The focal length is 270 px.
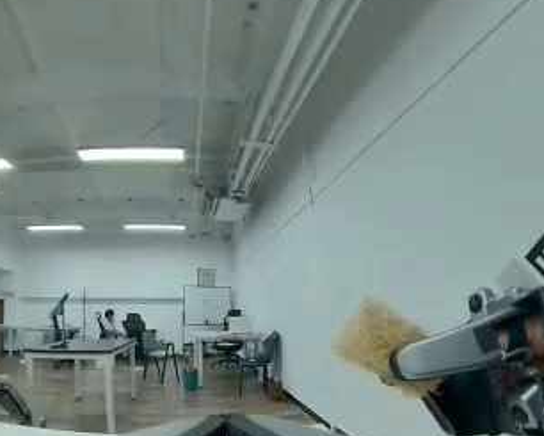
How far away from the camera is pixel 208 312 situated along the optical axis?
17.586 feet

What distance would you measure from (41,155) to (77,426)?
4030 mm

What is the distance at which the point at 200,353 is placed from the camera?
339.7 centimetres

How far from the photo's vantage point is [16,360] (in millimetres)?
3301

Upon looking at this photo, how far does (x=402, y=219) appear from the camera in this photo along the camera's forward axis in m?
1.614

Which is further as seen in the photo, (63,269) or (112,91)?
(63,269)

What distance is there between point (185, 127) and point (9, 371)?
15.851 feet

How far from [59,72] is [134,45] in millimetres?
953

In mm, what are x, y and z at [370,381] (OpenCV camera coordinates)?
(714, 1062, 1588)

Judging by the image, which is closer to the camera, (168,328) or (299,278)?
(299,278)

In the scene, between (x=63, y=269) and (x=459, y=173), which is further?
(x=63, y=269)

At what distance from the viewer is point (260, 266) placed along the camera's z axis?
4.207 metres

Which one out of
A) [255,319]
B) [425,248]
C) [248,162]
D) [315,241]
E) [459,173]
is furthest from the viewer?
[255,319]

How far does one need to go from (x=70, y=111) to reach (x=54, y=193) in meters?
2.308

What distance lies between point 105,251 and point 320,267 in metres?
4.859

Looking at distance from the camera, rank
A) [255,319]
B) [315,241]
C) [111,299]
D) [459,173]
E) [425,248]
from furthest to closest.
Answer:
1. [111,299]
2. [255,319]
3. [315,241]
4. [425,248]
5. [459,173]

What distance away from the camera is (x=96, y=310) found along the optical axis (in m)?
4.685

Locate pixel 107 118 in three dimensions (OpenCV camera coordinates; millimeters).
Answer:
(-2117, -1444, 3214)

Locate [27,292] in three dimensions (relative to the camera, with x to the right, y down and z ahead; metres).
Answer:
(-5.374, 1.397, 4.287)

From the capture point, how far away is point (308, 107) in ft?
9.674

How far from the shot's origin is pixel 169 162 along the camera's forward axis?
4.163 m

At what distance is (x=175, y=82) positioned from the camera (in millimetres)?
2994

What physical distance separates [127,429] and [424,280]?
2.578m
